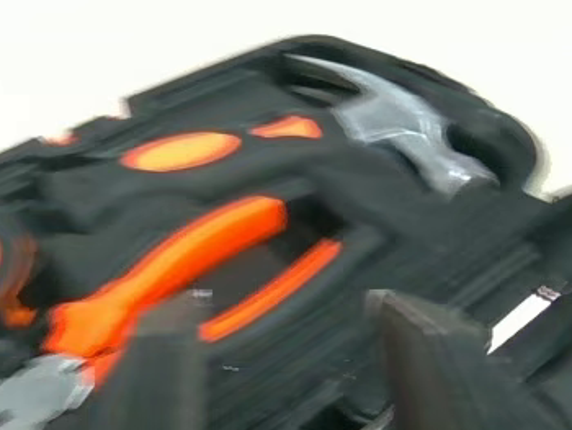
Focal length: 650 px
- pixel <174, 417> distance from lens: 6.5 centimetres
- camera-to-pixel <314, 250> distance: 21.1 centimetres
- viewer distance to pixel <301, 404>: 16.1 centimetres
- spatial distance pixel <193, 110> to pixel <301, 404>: 15.2 centimetres
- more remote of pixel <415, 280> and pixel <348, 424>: pixel <415, 280>
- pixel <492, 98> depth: 31.4 centimetres
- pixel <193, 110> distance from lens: 27.4 centimetres
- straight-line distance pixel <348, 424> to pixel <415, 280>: 5.0 centimetres
